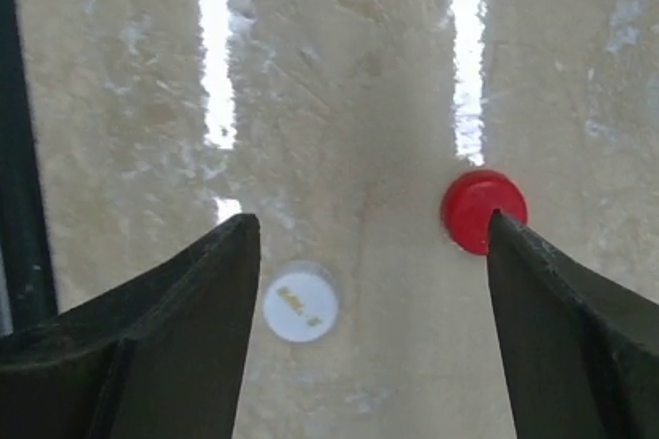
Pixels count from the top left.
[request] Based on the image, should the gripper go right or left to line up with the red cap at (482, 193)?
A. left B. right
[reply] B
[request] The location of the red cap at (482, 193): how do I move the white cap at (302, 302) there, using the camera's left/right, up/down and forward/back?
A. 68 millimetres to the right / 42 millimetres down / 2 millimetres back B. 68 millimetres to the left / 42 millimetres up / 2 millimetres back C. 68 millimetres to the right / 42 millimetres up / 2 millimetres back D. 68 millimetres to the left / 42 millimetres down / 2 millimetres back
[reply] C
